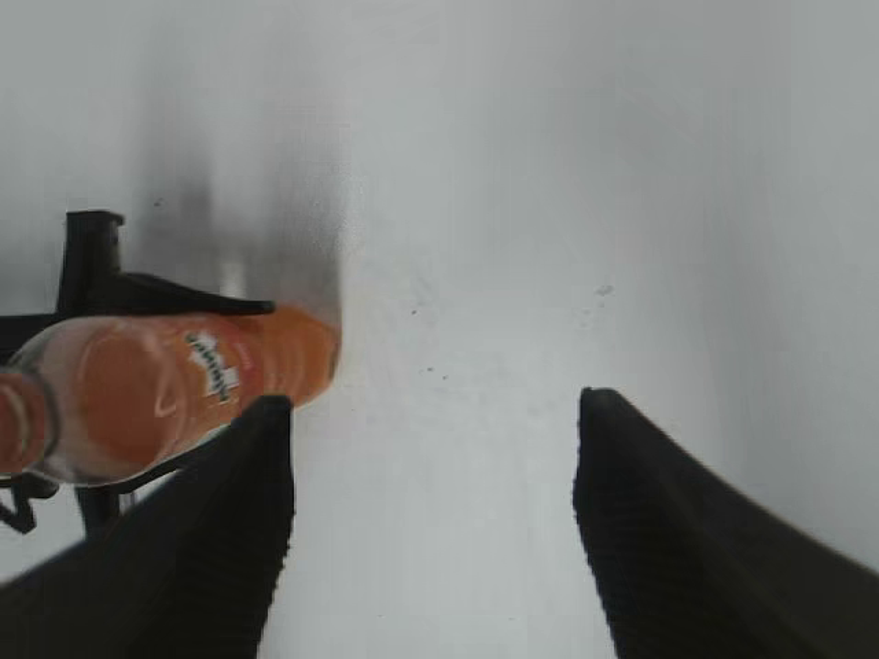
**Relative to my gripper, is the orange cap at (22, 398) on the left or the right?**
For the orange cap at (22, 398), it's left.

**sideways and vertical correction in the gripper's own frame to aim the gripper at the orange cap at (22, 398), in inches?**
Go 4.6 inches left and 1.3 inches down.

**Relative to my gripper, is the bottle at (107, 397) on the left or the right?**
For the bottle at (107, 397), it's left.

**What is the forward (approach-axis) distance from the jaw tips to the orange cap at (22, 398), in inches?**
2.7 inches forward.

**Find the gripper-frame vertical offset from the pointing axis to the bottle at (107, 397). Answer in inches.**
Shift 1.8 inches down.

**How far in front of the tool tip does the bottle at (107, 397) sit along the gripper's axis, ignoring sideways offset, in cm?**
It's 9.0 centimetres.

